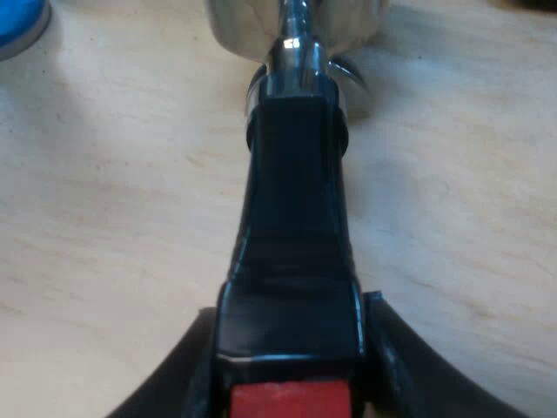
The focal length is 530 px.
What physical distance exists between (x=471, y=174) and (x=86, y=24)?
0.19 m

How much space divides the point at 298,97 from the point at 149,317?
0.10 m

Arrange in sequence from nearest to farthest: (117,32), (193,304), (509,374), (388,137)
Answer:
1. (509,374)
2. (193,304)
3. (388,137)
4. (117,32)

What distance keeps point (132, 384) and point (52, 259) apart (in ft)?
0.19

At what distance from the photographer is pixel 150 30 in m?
0.25

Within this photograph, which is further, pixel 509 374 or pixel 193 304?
pixel 193 304

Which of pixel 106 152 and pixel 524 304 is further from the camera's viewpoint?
pixel 106 152

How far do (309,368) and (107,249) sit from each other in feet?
0.43

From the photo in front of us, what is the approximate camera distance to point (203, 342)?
0.290ft

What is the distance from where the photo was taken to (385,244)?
187 millimetres

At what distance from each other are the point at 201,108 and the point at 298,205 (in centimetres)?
13.0

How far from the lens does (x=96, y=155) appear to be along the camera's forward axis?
21.8cm

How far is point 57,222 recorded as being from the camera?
0.670ft

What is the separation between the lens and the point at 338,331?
8.8 centimetres

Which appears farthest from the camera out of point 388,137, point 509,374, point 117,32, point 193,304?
point 117,32

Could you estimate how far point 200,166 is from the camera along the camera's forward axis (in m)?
0.21

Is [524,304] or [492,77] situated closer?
[524,304]

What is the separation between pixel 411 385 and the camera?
7.5 cm

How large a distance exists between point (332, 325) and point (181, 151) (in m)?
0.14

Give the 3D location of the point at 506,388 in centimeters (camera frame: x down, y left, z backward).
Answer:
(5.1, -6.6, -16.1)

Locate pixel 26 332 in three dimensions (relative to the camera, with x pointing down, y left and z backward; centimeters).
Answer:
(3.9, 8.9, -18.4)

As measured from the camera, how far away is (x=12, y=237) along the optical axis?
0.20m

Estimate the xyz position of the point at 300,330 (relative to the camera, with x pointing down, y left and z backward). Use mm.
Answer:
(18, -2, -87)
